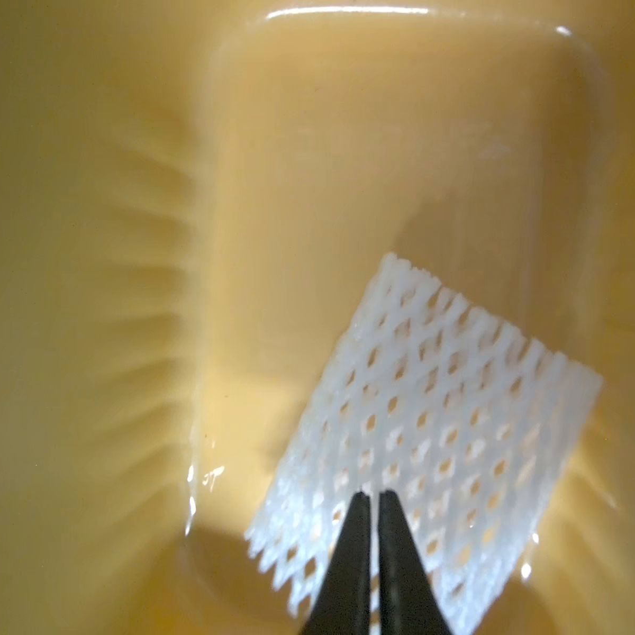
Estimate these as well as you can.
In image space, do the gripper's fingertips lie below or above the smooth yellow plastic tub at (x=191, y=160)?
below
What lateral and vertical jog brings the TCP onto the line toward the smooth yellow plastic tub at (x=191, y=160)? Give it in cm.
left by 6.0, then up by 7.6
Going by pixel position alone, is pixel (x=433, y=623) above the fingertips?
no
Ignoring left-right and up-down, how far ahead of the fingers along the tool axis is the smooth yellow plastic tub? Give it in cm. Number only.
6.7
